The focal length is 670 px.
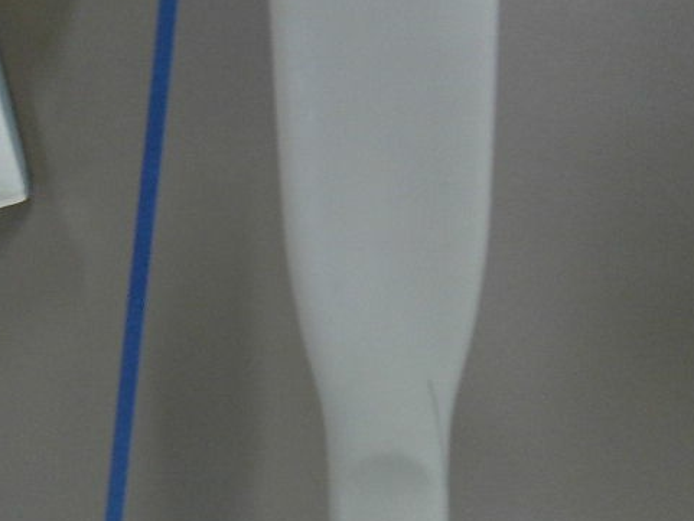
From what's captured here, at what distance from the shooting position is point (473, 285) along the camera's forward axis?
5.00 inches

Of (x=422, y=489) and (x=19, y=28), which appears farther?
(x=19, y=28)

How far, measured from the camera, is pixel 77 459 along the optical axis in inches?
14.40

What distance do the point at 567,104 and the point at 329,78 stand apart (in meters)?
0.262

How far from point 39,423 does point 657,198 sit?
35.3 cm

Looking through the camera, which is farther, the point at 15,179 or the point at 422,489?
the point at 15,179

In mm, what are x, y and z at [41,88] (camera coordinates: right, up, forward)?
(-165, 93, 356)

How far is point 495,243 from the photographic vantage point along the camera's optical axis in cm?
35.1

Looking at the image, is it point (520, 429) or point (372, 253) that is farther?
point (520, 429)

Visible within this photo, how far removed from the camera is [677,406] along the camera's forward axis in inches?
13.88

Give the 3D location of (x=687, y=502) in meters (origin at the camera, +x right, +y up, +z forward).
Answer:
(0.180, -0.128, 0.355)

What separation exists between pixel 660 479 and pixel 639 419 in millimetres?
34

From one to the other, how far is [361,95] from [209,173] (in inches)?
9.87

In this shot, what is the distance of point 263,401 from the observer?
360 mm

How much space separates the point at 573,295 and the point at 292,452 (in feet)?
0.562

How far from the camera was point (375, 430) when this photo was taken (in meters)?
0.118

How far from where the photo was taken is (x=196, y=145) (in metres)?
0.354

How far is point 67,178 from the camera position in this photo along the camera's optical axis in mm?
358

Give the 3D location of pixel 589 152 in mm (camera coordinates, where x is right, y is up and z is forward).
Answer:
(124, 55, 347)

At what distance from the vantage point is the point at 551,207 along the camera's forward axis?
349 millimetres

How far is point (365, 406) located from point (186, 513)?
0.287 meters
